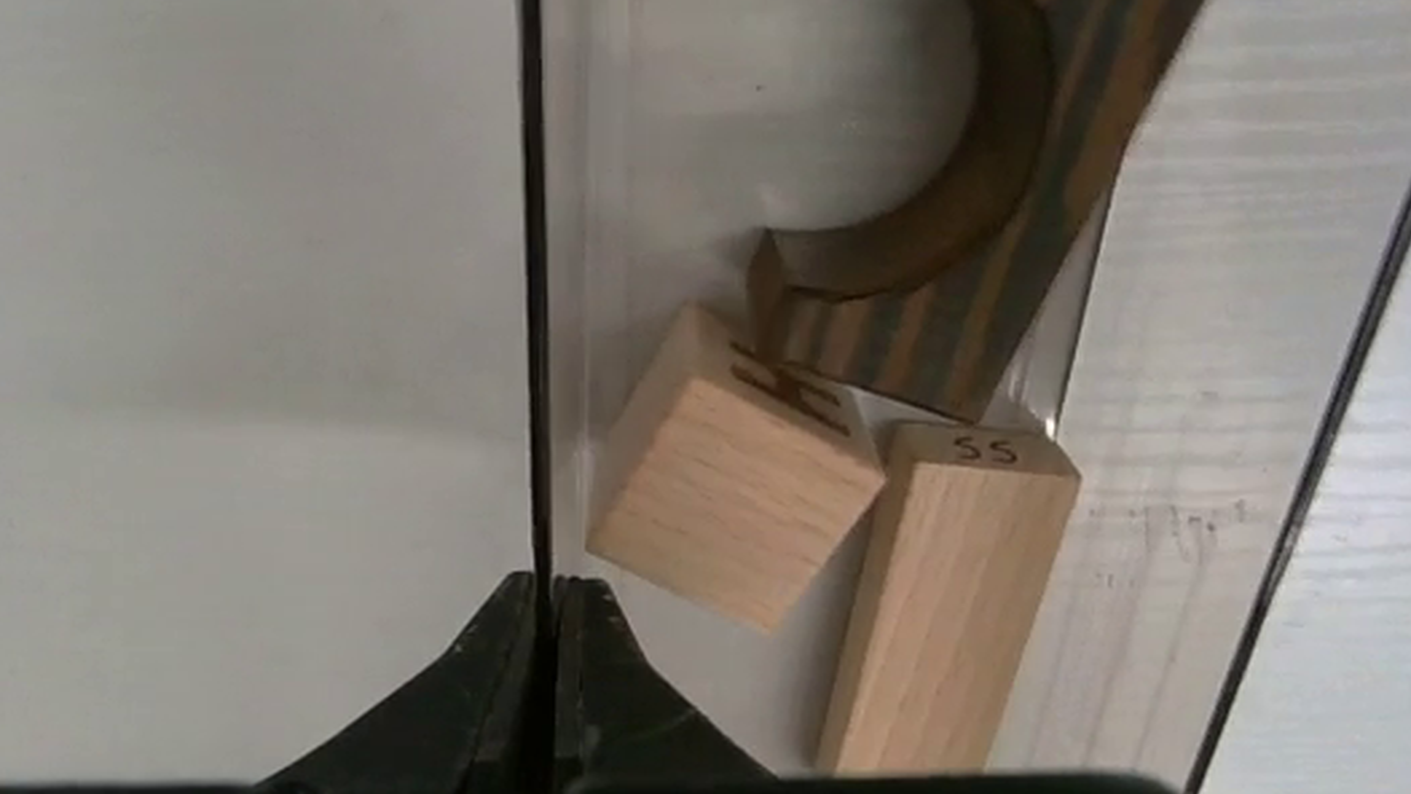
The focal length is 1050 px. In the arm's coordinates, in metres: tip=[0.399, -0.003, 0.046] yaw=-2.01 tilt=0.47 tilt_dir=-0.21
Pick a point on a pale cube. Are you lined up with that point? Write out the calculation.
Pale cube: pixel (722, 468)
Going straight down, the gripper lands at: (580, 497)
Error right in the picture ≈ 0.024 m
Error up in the picture ≈ 0.020 m
Picture right, in the arm's axes = (cos(yaw), sin(yaw)) = (cos(-2.01), sin(-2.01)) = (-0.425, -0.905)
Picture up, in the arm's axes = (-sin(yaw), cos(yaw)) = (0.905, -0.425)
Move = error right × picture right + error up × picture up = 0.024 × (-0.425, -0.905) + 0.020 × (0.905, -0.425) = (0.008, -0.030) m
Target = tip + move = (0.399, -0.003) + (0.008, -0.030) = (0.407, -0.033) m
Length of the move = √(0.008² + (-0.030)²) = 0.031 m
Lined up (within 0.02 m)? 0.031 ≥ 0.02, so no
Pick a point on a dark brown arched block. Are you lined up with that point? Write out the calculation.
Dark brown arched block: pixel (1015, 122)
Going straight down, the gripper lands at: (580, 497)
Error right in the picture ≈ 0.057 m
Error up in the picture ≈ 0.063 m
Picture right, in the arm's axes = (cos(yaw), sin(yaw)) = (cos(-2.01), sin(-2.01)) = (-0.425, -0.905)
Picture up, in the arm's axes = (-sin(yaw), cos(yaw)) = (0.905, -0.425)
Move = error right × picture right + error up × picture up = 0.057 × (-0.425, -0.905) + 0.063 × (0.905, -0.425) = (0.033, -0.078) m
Target = tip + move = (0.399, -0.003) + (0.033, -0.078) = (0.432, -0.081) m
Length of the move = √(0.033² + (-0.078)²) = 0.085 m
Lined up (within 0.02 m)? 0.085 ≥ 0.02, so no
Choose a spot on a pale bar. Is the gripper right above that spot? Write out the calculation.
Pale bar: pixel (948, 602)
Going straight down, the gripper lands at: (580, 497)
Error right in the picture ≈ 0.059 m
Error up in the picture ≈ -0.008 m
Picture right, in the arm's axes = (cos(yaw), sin(yaw)) = (cos(-2.01), sin(-2.01)) = (-0.425, -0.905)
Picture up, in the arm's axes = (-sin(yaw), cos(yaw)) = (0.905, -0.425)
Move = error right × picture right + error up × picture up = 0.059 × (-0.425, -0.905) + (-0.008) × (0.905, -0.425) = (-0.032, -0.050) m
Target = tip + move = (0.399, -0.003) + (-0.032, -0.050) = (0.367, -0.053) m
Length of the move = √((-0.032)² + (-0.050)²) = 0.059 m
Lined up (within 0.02 m)? 0.059 ≥ 0.02, so no
